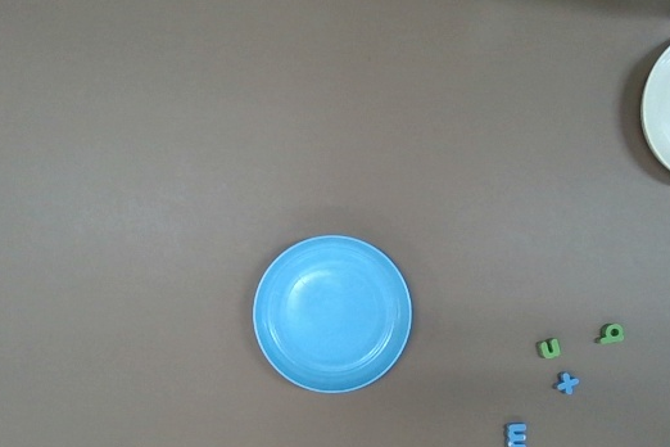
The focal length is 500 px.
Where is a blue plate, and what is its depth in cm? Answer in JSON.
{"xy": [333, 314], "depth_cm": 64.8}
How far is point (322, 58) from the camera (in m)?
0.634
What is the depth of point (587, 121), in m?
0.651
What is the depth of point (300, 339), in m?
0.649
